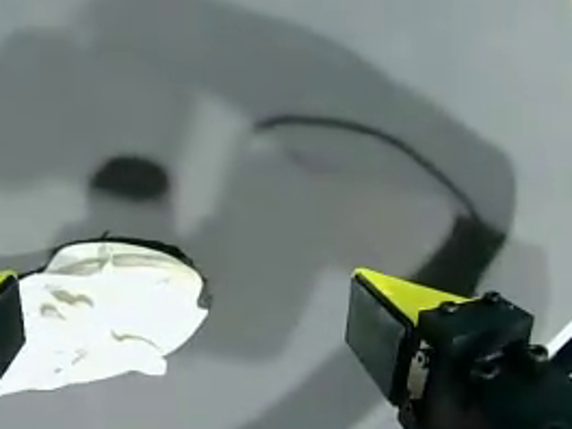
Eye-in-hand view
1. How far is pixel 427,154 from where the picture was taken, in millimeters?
478
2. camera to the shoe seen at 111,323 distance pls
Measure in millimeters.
296
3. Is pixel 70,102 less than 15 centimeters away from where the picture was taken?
no
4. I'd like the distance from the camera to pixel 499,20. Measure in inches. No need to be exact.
20
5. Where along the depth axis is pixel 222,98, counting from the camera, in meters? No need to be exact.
0.38
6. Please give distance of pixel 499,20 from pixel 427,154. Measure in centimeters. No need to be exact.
22
